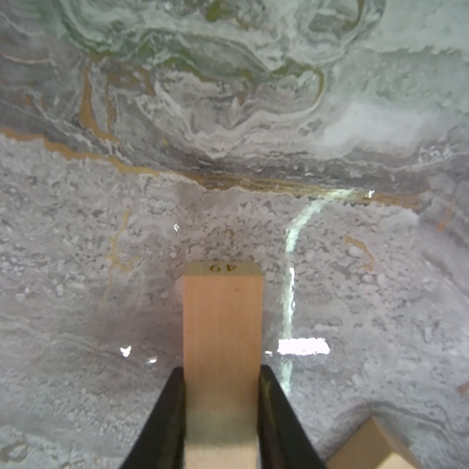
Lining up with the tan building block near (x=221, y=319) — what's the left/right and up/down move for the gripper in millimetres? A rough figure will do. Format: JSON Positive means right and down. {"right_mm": 0, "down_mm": -28}
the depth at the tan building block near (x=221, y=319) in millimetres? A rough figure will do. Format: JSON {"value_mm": 81}
